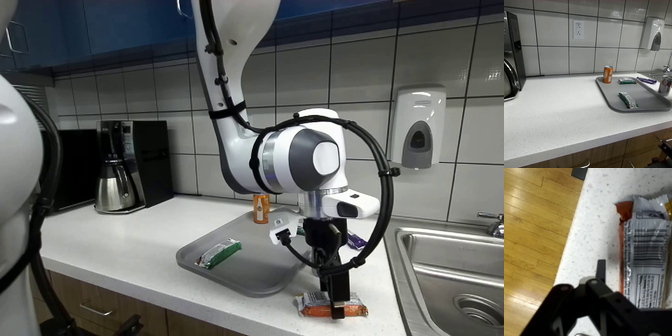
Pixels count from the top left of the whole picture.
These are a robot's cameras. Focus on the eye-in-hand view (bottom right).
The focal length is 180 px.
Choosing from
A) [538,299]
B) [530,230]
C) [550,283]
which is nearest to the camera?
[530,230]

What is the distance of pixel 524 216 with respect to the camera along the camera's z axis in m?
1.167

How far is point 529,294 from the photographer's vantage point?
1454 mm

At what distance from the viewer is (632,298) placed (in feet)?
0.516

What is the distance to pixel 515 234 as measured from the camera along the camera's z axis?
1237 millimetres

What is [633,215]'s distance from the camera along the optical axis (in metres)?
0.133

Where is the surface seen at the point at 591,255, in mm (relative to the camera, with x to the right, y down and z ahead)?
(4, 3, 178)

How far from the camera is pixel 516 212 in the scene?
1164mm

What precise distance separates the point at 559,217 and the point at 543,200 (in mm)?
126

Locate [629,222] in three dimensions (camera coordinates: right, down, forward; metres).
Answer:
(0.031, -0.022, 0.133)

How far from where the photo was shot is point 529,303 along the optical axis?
58.92 inches

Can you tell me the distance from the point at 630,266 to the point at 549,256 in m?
1.147

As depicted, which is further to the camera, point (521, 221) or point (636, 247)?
point (521, 221)

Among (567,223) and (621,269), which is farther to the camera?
(567,223)

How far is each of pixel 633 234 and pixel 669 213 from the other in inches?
1.18

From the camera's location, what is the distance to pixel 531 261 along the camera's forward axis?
1.307 meters

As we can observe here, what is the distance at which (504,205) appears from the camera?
116.0cm

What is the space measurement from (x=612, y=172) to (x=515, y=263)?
1.314m

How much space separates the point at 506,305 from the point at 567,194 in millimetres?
1049

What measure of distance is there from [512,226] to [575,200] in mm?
456

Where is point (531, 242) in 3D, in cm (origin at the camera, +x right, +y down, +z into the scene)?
(-36.3, -6.3, 123.8)

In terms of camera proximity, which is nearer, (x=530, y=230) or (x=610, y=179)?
(x=610, y=179)

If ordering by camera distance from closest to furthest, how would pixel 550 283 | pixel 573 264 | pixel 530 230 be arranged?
pixel 573 264 → pixel 530 230 → pixel 550 283
